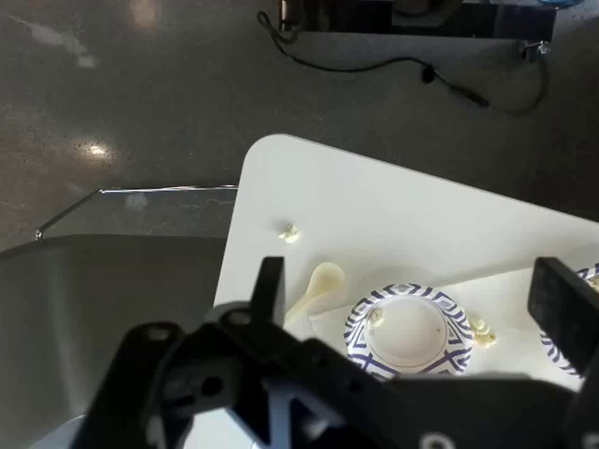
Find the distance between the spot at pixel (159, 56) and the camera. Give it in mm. 1350 mm or so.
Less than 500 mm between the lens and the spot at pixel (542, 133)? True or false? False.
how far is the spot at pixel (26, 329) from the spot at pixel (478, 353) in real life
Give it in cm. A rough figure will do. Approximately 90 cm.
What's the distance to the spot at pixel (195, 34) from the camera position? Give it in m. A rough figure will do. It's about 1.31 m away.
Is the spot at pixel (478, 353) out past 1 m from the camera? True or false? False.
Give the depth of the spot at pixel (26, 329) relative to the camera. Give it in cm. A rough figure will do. About 99 cm from the camera.
